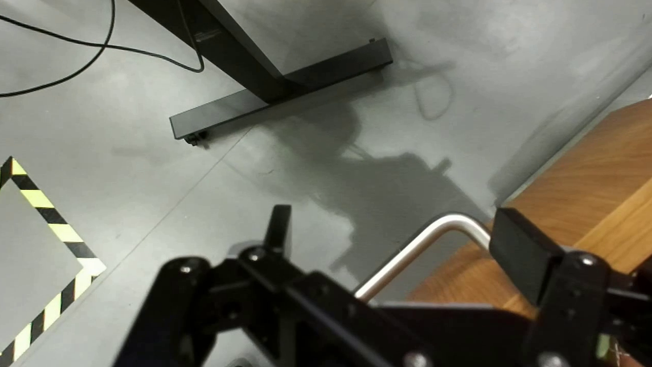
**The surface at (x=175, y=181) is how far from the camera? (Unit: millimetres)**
From the lens, the surface at (x=175, y=181) is about 1103 millimetres away.

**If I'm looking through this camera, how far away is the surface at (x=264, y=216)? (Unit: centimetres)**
Measured from the camera, the surface at (x=264, y=216) is 106.1 centimetres away.

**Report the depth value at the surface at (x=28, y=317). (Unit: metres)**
The distance between the lens and the surface at (x=28, y=317) is 1.163 metres.

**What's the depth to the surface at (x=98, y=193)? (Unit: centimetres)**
The range from the camera to the surface at (x=98, y=193) is 113.7 centimetres.

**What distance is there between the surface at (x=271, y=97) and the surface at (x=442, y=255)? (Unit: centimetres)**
As the crow flies, the surface at (x=271, y=97) to the surface at (x=442, y=255) is 59.2 centimetres.

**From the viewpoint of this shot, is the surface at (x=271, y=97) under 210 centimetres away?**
yes

